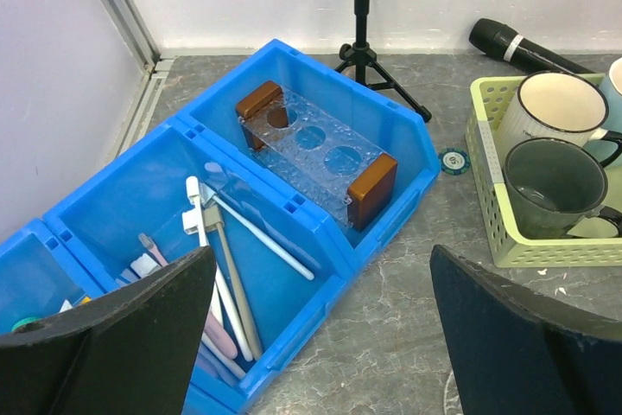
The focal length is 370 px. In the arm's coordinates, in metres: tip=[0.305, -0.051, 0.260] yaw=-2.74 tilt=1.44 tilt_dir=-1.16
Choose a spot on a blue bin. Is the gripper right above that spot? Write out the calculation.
Blue bin: at (17, 285)
Where the gripper would land: (337, 363)
Error right in the image ≈ -0.289 m
Error up in the image ≈ 0.058 m
Image right, in the arm's axes = (cos(yaw), sin(yaw)) = (cos(-2.74), sin(-2.74)) = (-0.920, -0.391)
Image up, in the arm's axes = (-sin(yaw), cos(yaw)) = (0.391, -0.920)
Move = error right × image right + error up × image up = -0.289 × (-0.920, -0.391) + 0.058 × (0.391, -0.920) = (0.289, 0.060) m
New position = tip + move = (0.305, -0.051) + (0.289, 0.060) = (0.594, 0.009) m
Length of the move = √(0.289² + 0.060²) = 0.295 m
Lined up (within 0.02 m)? 0.295 ≥ 0.02, so no
